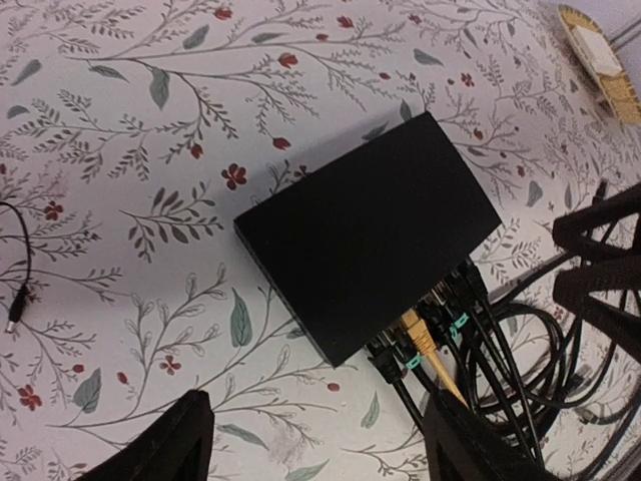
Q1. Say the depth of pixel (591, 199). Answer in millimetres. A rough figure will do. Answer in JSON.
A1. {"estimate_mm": 302}

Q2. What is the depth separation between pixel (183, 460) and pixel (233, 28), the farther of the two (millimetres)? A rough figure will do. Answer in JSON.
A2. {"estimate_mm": 159}

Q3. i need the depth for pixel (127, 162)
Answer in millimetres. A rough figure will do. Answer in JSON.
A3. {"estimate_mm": 197}

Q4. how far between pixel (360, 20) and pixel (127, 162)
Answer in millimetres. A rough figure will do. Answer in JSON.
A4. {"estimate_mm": 230}

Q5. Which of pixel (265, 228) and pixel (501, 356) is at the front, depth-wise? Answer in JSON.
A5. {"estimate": "pixel (265, 228)"}

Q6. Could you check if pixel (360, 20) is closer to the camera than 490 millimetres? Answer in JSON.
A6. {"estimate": true}

